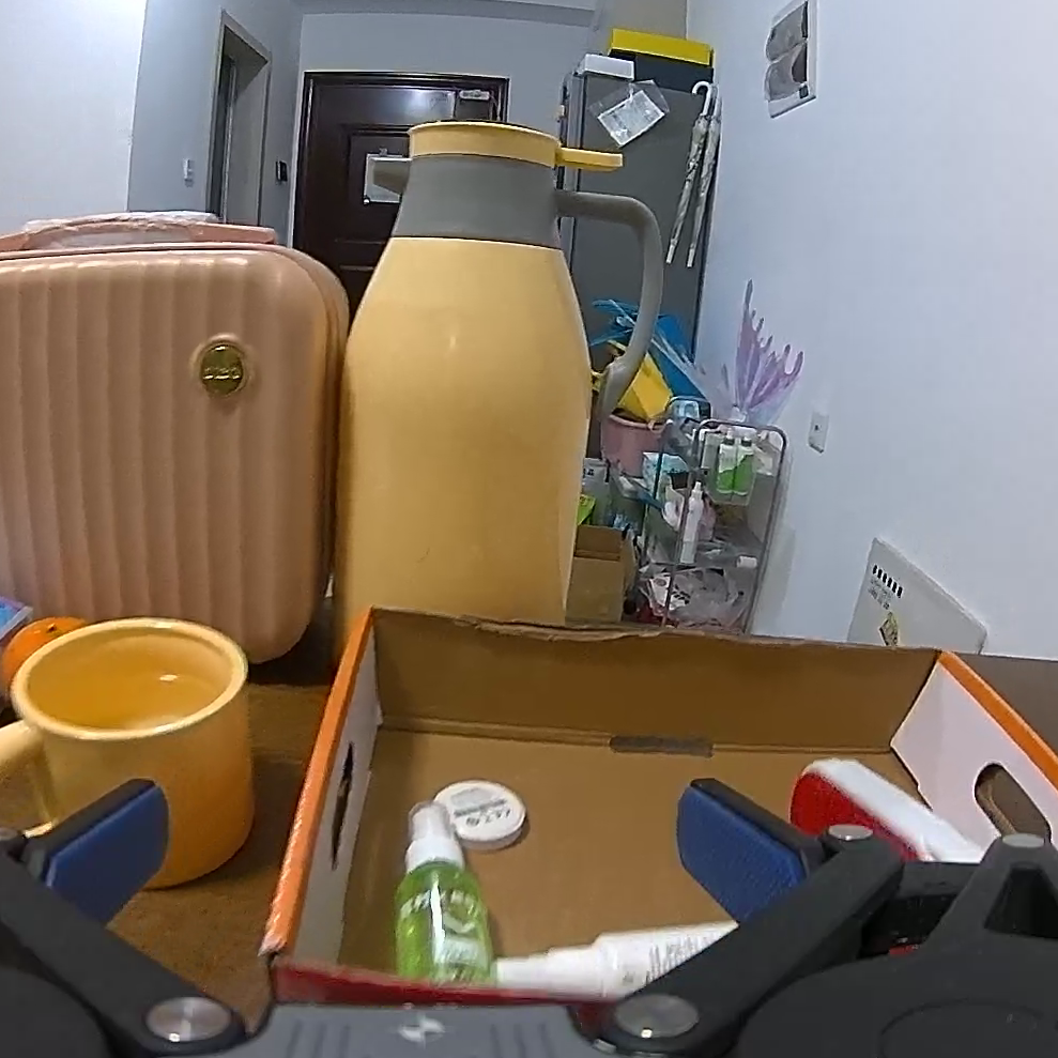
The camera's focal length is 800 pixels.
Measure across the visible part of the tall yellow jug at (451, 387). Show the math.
Physical size: about 13.1 cm
Edges: (345, 370), (589, 410)
Size in the image = sqrt((589 - 345)^2 + (410 - 370)^2) = 247 px
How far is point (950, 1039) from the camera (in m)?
0.048
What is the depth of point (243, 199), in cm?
361.5
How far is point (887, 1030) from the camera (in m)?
0.051
